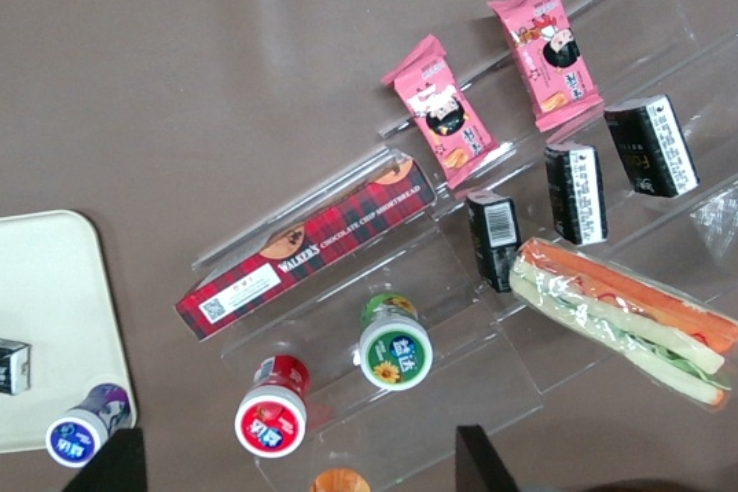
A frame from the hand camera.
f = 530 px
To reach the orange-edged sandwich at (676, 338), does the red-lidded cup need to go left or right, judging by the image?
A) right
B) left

A) right

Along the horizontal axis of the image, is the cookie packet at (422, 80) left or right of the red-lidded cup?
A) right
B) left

A) right

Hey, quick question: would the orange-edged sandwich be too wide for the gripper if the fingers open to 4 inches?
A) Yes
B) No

B) No

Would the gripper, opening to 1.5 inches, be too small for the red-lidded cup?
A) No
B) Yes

B) Yes

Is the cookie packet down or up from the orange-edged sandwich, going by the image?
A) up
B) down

A) up

